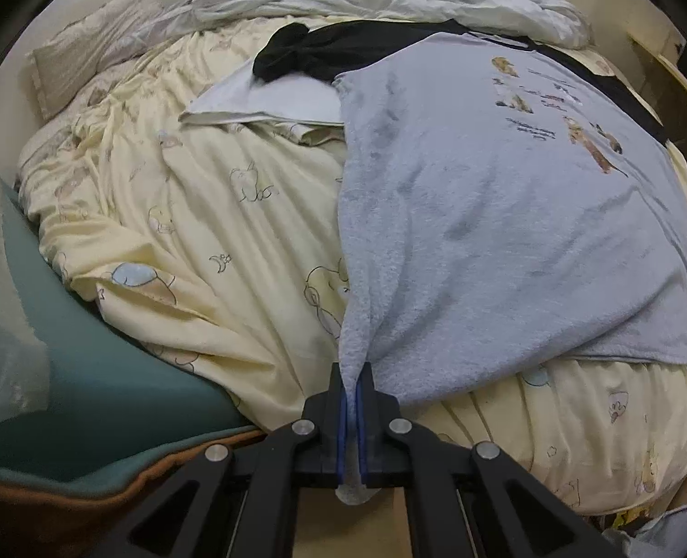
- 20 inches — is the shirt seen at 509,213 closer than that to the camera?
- Yes.
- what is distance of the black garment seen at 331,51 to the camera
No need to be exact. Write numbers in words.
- Fourteen inches.
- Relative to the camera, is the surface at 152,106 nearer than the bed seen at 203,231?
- No.
